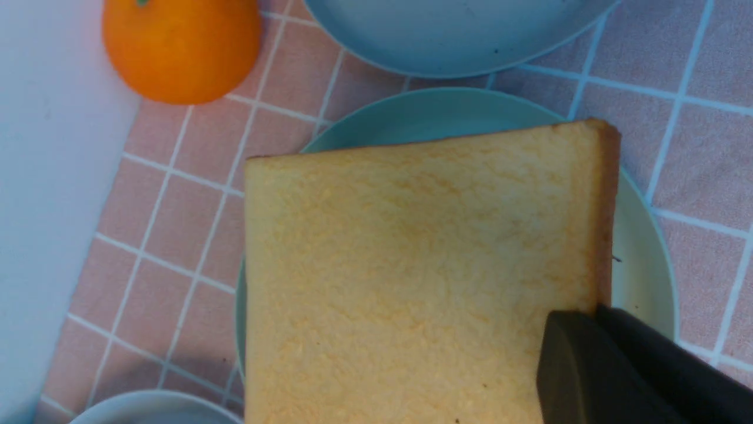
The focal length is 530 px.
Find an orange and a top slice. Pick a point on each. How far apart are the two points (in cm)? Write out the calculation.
Orange: at (179, 47), depth ≈ 28.2 cm
Top slice: at (412, 277), depth ≈ 12.6 cm
Gap in the image plane ≈ 15.4 cm
Depth gap = 28.2 − 12.6 = 15.6 cm
Distance = √(gap in the image plane² + depth gap²) = √(15.4² + 15.6²) = 21.9 cm
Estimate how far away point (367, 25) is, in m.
0.309
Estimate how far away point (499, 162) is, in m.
0.117
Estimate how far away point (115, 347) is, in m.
0.321
